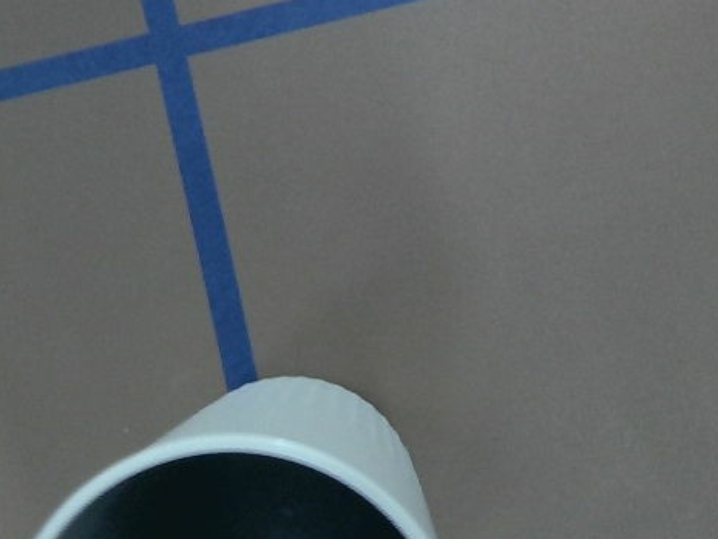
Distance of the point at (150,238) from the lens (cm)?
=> around 21.8 centimetres
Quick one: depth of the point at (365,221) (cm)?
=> around 21.7 centimetres
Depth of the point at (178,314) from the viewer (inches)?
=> around 8.6 inches
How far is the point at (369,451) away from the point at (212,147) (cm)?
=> around 10.6 centimetres
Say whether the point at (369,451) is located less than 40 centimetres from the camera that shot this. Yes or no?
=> yes
